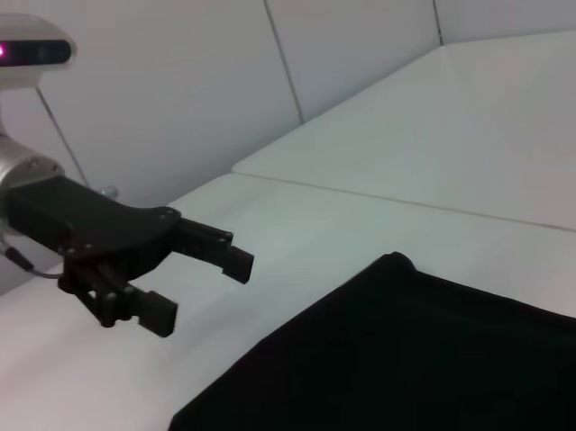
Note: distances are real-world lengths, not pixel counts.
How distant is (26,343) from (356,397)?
40.2 centimetres

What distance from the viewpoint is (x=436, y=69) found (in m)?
1.04

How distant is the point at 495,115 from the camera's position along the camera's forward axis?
0.73 m

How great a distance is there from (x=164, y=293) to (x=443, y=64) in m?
0.74

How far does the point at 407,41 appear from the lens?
1.14m

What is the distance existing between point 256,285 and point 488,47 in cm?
76.9

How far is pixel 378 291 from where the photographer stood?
1.490 ft

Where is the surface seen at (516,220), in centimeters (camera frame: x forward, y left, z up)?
(48.9, -20.4, -0.5)

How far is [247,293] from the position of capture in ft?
1.75

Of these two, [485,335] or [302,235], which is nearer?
[485,335]

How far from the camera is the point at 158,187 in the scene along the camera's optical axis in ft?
3.11

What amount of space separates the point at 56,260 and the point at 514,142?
0.66m

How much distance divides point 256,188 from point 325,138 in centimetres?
17.6

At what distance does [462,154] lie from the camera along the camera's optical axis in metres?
0.66

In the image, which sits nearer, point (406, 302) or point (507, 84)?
point (406, 302)

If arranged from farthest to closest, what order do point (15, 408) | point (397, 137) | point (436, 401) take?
point (397, 137) → point (15, 408) → point (436, 401)

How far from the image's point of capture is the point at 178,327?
20.53 inches

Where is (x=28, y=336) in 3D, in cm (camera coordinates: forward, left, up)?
(60.8, 28.4, -13.3)

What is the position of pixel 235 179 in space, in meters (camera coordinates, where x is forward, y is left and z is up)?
(0.870, 0.083, 0.058)

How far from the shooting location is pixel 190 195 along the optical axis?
0.87 metres

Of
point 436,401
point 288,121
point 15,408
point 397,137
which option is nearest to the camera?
point 436,401

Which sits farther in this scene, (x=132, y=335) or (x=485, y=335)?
(x=132, y=335)

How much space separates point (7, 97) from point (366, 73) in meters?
0.66
